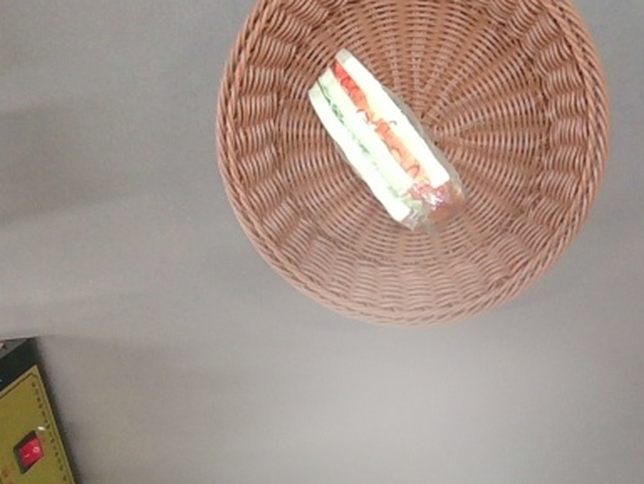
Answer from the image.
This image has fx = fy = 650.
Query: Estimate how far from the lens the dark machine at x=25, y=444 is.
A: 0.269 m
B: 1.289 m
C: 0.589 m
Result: C
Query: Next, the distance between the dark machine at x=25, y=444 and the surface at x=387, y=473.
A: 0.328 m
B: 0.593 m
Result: A
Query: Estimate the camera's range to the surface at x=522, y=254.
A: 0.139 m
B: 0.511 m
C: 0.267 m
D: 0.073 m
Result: B
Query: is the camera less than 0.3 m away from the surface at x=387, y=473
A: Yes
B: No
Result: B
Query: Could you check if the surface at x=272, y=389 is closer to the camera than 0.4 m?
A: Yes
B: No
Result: B
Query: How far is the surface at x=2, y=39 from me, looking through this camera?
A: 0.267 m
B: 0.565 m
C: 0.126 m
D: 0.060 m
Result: B
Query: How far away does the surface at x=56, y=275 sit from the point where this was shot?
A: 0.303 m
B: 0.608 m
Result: B
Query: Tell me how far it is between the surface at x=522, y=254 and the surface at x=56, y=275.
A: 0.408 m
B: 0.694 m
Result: A
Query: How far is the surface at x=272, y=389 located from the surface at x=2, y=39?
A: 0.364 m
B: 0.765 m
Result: A
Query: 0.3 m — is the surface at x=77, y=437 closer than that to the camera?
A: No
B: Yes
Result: A
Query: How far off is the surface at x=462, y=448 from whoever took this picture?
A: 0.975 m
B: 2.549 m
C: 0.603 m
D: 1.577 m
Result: C
